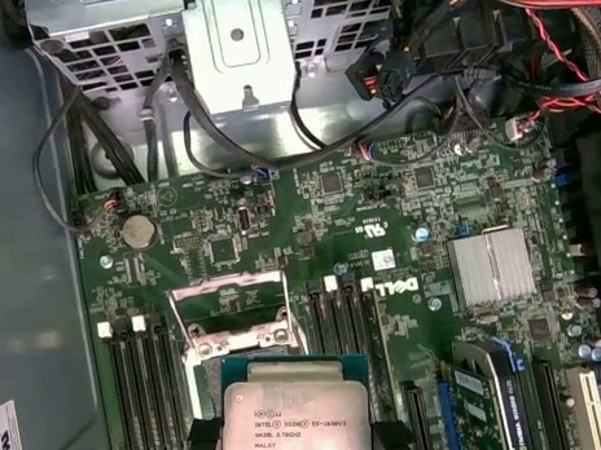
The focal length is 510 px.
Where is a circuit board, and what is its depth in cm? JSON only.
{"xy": [345, 246], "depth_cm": 31.9}
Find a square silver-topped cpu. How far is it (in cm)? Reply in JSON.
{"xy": [295, 436], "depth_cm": 14.2}
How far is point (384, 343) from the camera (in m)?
0.315
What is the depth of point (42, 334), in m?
0.249
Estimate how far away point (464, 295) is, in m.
0.308
